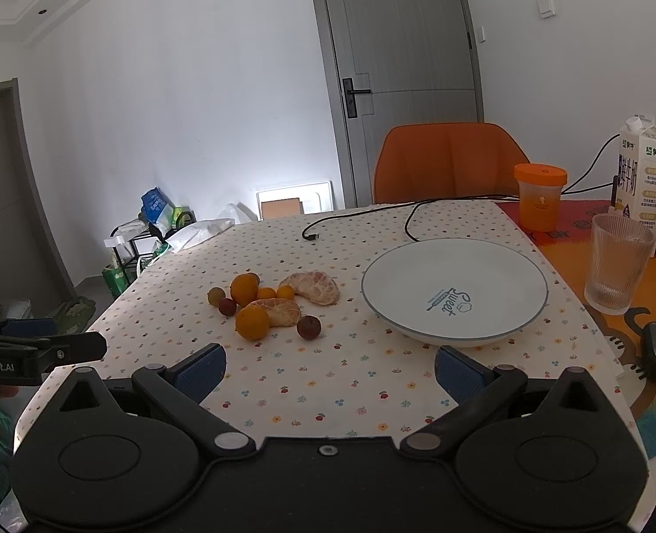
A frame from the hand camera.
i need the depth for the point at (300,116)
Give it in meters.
The depth is 1.72 m.
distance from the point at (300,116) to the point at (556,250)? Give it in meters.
Looks like 1.62 m.
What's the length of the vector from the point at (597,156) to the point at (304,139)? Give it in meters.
Just about 1.50 m.
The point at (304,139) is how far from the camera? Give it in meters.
About 1.78 m from the camera.
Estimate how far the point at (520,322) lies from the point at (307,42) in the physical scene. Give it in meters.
Looks like 1.82 m.
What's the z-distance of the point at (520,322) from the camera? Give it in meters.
0.26 m or so.
